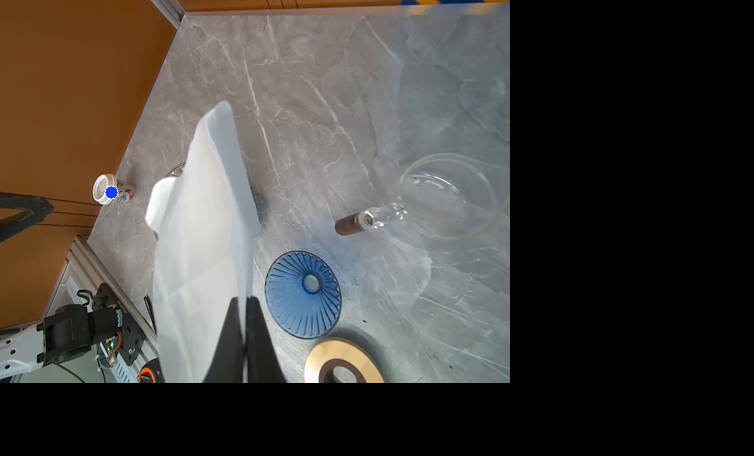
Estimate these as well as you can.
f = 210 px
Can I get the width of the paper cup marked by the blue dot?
Approximately 6.4 cm.
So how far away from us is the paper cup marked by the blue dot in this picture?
Approximately 51.5 cm.
